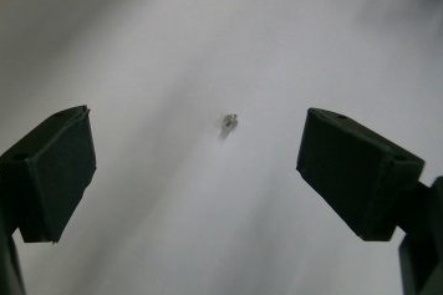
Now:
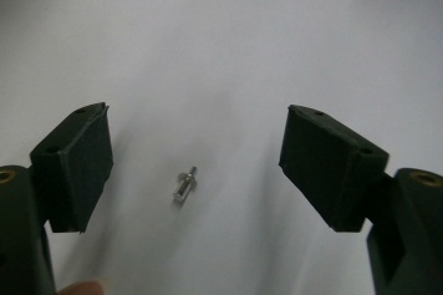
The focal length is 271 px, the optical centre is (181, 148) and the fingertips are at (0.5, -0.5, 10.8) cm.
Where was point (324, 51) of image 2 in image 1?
[329, 54]
